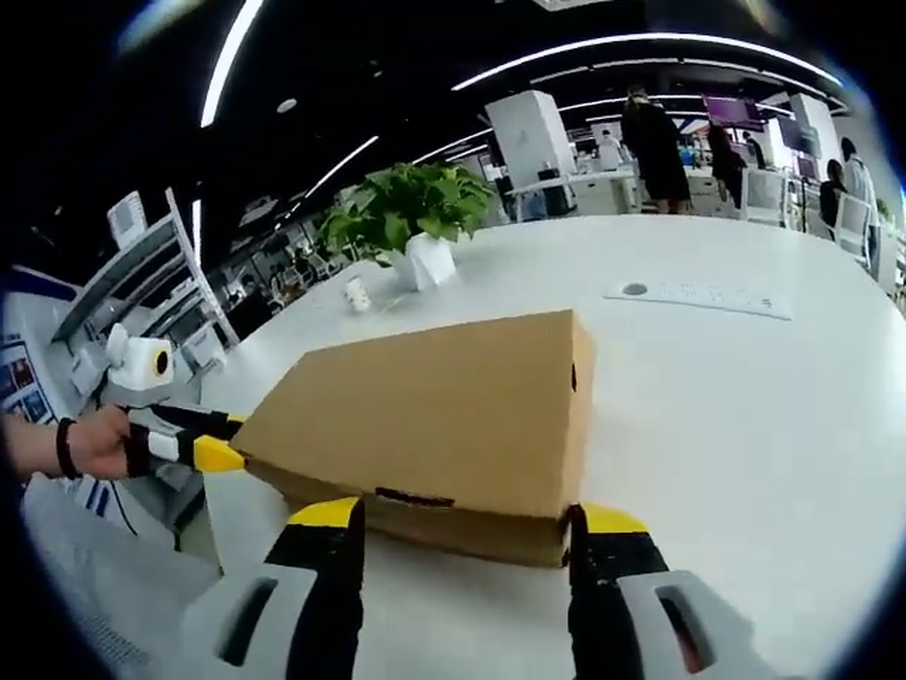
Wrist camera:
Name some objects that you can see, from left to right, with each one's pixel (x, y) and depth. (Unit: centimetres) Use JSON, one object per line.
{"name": "white cup", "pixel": [356, 293], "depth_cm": 68.6}
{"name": "green potted plant", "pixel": [402, 217], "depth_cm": 54.2}
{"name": "white cabinet", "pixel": [593, 197], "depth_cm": 245.4}

